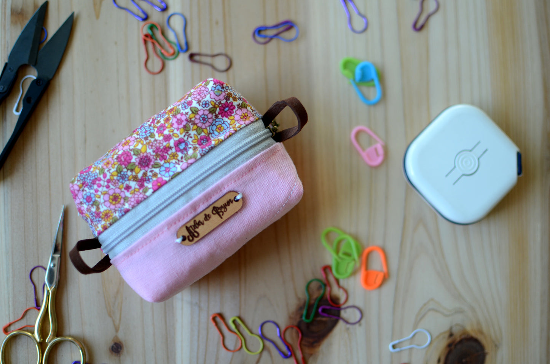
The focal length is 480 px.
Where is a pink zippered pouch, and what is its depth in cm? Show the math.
Position in the image: (187, 189)
Edges: (80, 270), (301, 105)
Apparent size = √((301 − 80)² + (270 − 105)²) = 276 px
Actual size ≈ 12.0 cm
Distance = focal length × actual size / apparent size = 480 × 12.0 / 276 = 20.9 cm
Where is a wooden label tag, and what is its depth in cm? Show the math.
Position in the image: (209, 218)
Edges: (177, 241), (242, 194)
Apparent size = √((242 − 177)² + (241 − 194)²) = 80 px
Actual size ≈ 3.4 cm
Distance = focal length × actual size / apparent size = 480 × 3.4 / 80 = 20.4 cm
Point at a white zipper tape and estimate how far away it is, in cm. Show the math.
Position in the image: (186, 187)
Edges: (102, 248), (268, 129)
Apparent size = √((268 − 102)² + (248 − 129)²) = 204 px
Actual size ≈ 8.8 cm
Distance = focal length × actual size / apparent size = 480 × 8.8 / 204 = 20.7 cm
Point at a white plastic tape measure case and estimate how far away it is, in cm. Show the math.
Position in the image: (462, 164)
Edges: (446, 108), (479, 220)
Apparent size = √((479 − 446)² + (220 − 108)²) = 117 px
Actual size ≈ 6.0 cm
Distance = focal length × actual size / apparent size = 480 × 6.0 / 117 = 24.6 cm
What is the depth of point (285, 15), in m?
0.26
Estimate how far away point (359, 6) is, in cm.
26.1
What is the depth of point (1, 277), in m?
0.25
